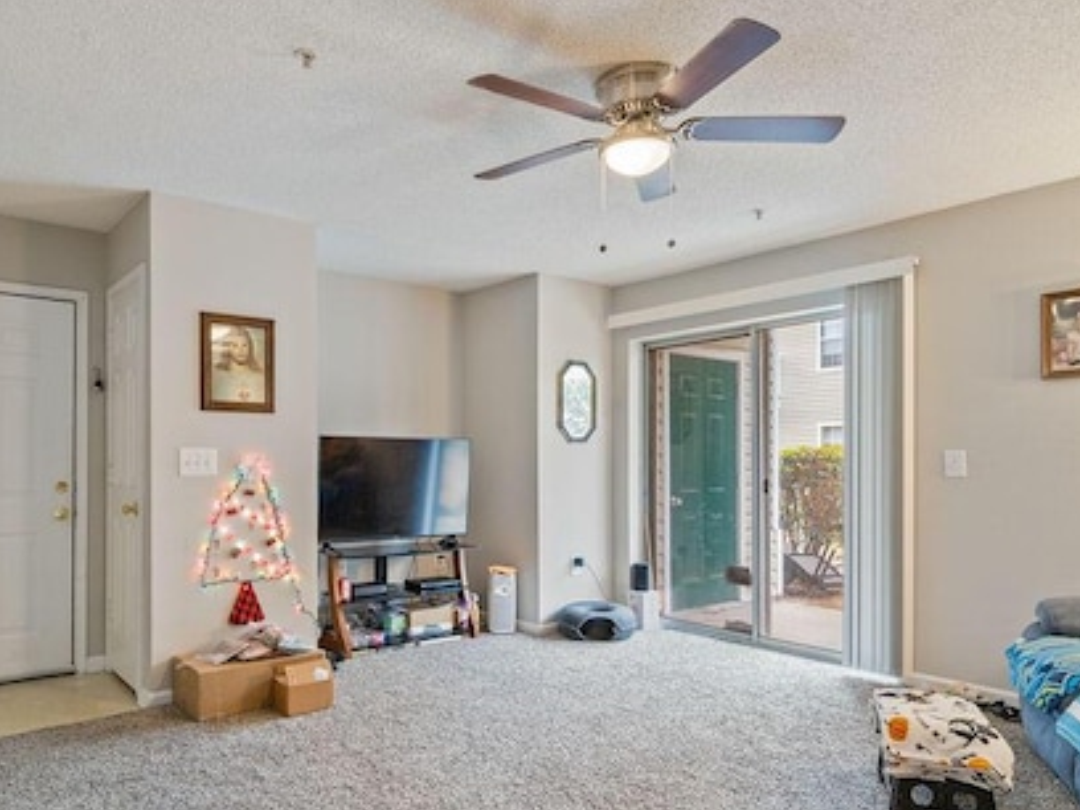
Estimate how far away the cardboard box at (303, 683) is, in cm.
359.8
